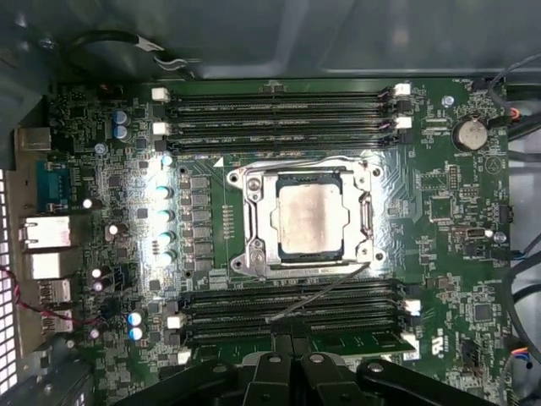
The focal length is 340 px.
Question: Tell me by how much the spot at x=60, y=374 is farther from the camera than the spot at x=352, y=23. I need it in mm.
Answer: 40 millimeters

Question: From the camera, how far is the silver-topped cpu at x=311, y=218? I need it in mm.
Answer: 215 millimeters

Question: Need the farther of the spot at x=369, y=48 and the spot at x=112, y=371 from the camera.
Answer: the spot at x=112, y=371

Question: Any idea how far the silver-topped cpu at x=311, y=218 is from the spot at x=112, y=371? I need it in mm.
Answer: 163 millimeters

Question: Give me the depth of the spot at x=464, y=155. I need it in mm.
Answer: 230 millimeters

Question: What distance is the spot at x=509, y=196 from the camera at? I need it in mm.
Answer: 234 millimeters

Question: Estimate depth: the spot at x=397, y=112. I need it in mm.
Answer: 211 millimeters

